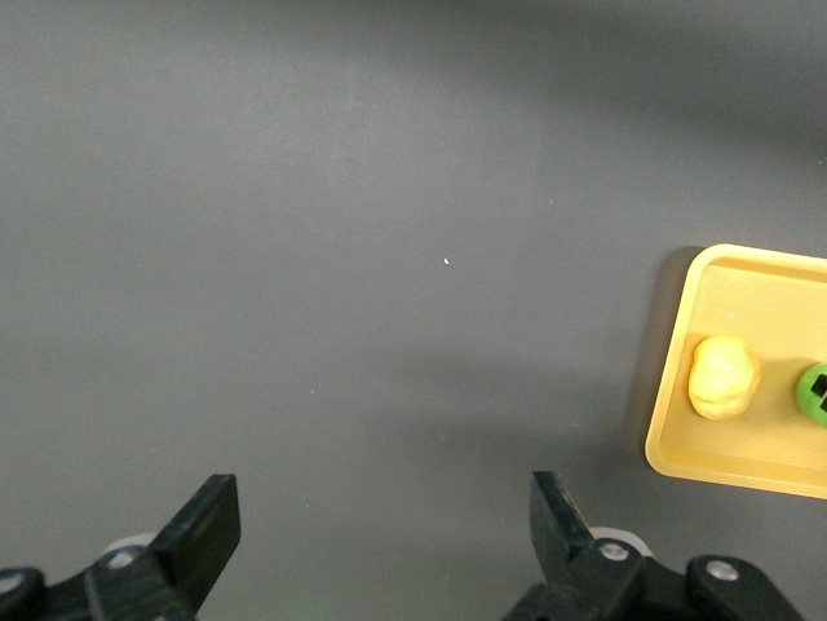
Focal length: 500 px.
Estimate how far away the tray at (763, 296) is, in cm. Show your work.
Real size ≈ 26.3 cm
Opposite edges: (734, 484), (767, 251)
Size in the image = √((767 − 734)² + (484 − 251)²) = 235 px
Distance from the camera = focal length × real size / size in the image = 500 × 26.3 / 235 = 56.0 cm
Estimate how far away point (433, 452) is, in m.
0.593
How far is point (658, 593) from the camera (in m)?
0.100
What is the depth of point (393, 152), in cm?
53.5
